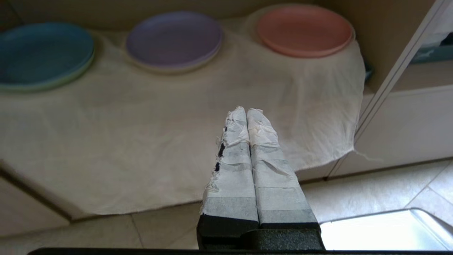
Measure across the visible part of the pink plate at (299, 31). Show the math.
Real span ≈ 20.7 cm
Edges: (257, 32), (351, 30)
Apparent span = √((351 − 257)² + (32 − 30)²) = 94 px
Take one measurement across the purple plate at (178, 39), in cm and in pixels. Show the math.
Real span ≈ 20.3 cm
Edges: (126, 39), (221, 39)
Apparent span = 221 − 126 = 95 px
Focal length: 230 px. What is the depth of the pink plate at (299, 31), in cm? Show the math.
Distance = focal length × real span ÷ apparent span = 230 × 20.7 ÷ 94 = 50.6 cm
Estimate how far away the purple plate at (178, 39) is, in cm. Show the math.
Distance = focal length × real span ÷ apparent span = 230 × 20.3 ÷ 95 = 49.1 cm
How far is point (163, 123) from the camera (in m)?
0.42
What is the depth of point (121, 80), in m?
0.44
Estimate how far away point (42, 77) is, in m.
0.43
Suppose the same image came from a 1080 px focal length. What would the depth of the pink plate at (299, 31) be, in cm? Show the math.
Distance = focal length × real span ÷ apparent span = 1080 × 20.7 ÷ 94 = 237.8 cm
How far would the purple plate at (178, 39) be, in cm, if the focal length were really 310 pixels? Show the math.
Distance = focal length × real span ÷ apparent span = 310 × 20.3 ÷ 95 = 66.2 cm
